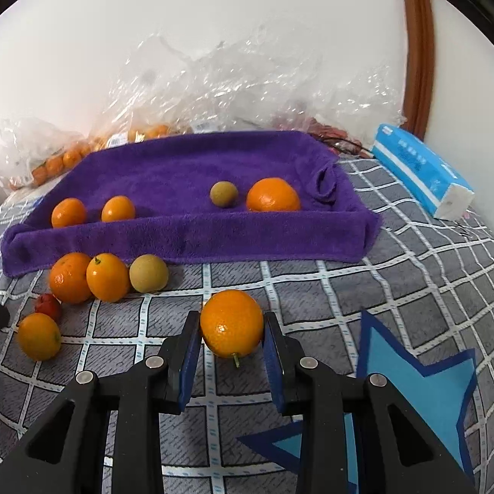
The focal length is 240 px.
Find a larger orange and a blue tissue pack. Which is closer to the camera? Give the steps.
Larger orange: at (273, 195), depth ≈ 16.8 cm
Blue tissue pack: at (421, 171), depth ≈ 20.2 cm
Compare the depths: 16.8 < 20.2
Answer: larger orange
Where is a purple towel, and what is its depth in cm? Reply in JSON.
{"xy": [170, 171], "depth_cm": 28.2}
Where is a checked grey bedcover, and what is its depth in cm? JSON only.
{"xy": [322, 288], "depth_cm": 15.4}
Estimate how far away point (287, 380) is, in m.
0.070
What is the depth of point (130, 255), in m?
0.167
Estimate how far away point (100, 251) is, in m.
0.164
